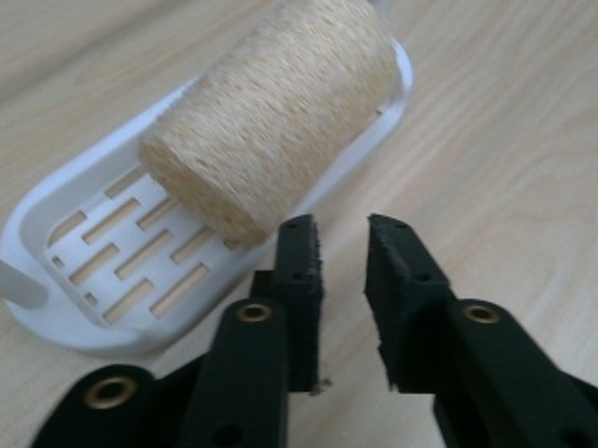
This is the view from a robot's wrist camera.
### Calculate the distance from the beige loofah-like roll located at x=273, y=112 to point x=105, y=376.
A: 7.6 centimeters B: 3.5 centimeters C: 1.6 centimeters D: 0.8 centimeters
A: 7.6 centimeters

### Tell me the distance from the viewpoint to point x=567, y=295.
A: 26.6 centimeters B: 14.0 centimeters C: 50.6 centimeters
B: 14.0 centimeters

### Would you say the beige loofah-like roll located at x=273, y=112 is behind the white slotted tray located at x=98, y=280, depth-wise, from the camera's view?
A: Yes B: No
B: No

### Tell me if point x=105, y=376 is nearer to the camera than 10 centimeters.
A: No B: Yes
B: Yes

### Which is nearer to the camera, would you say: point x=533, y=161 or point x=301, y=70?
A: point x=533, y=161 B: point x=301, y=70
B: point x=301, y=70

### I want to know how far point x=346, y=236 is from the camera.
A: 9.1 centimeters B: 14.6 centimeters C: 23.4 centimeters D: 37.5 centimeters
B: 14.6 centimeters

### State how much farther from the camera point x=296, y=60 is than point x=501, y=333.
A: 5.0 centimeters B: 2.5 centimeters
A: 5.0 centimeters

